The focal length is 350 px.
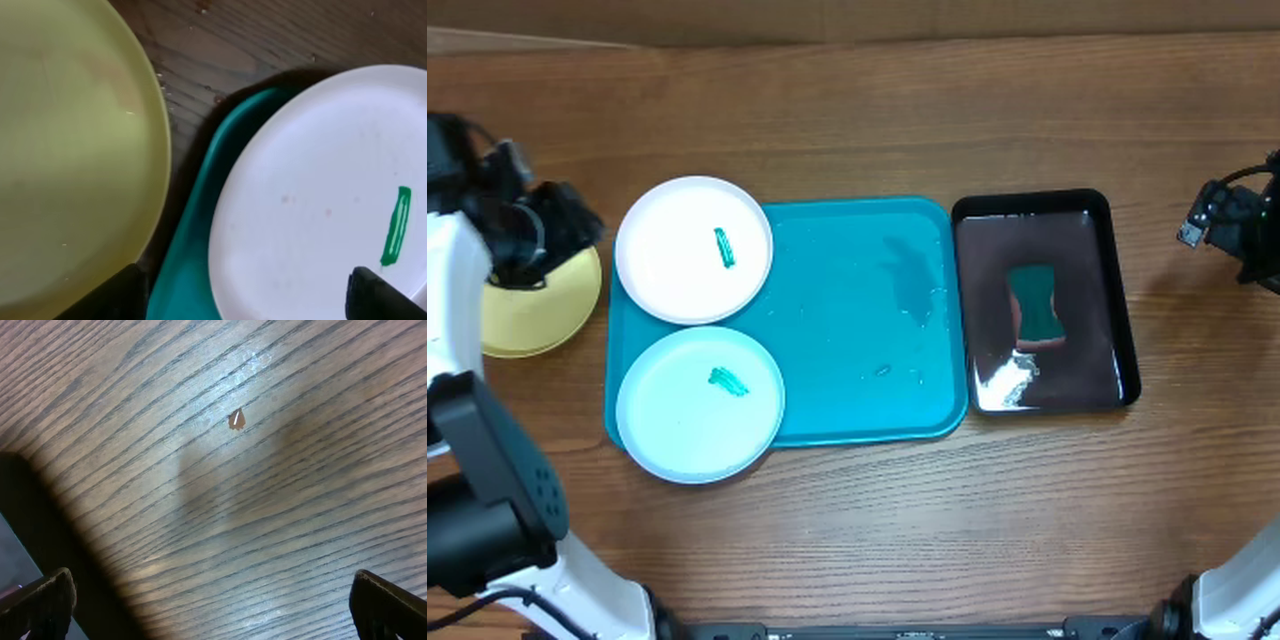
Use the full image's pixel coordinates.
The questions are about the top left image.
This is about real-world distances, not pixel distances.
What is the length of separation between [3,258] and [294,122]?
163 millimetres

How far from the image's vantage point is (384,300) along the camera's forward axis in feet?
0.229

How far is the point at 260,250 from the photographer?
20.4 cm

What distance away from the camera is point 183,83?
0.189 meters

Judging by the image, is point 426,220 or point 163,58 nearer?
point 163,58

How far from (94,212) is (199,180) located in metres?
0.057

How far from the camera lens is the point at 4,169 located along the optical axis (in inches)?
6.93

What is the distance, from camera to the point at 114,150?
0.610 feet

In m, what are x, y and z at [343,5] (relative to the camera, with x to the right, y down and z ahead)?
(0.080, -0.094, 0.205)

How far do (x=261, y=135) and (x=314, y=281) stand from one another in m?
0.108

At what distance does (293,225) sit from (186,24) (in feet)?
0.427

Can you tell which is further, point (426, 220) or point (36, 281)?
point (426, 220)

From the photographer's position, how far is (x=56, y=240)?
0.186m

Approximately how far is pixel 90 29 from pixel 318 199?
0.513 ft

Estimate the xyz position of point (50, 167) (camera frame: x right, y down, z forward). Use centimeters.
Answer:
(-8.0, 0.4, 18.0)

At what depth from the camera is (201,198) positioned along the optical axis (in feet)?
0.640

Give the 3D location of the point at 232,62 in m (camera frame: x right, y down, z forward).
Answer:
(0.011, -0.054, 0.194)

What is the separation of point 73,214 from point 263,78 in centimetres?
12.6

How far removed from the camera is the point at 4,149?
0.175 m

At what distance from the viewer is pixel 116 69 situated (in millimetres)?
181

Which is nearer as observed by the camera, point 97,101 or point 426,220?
point 97,101
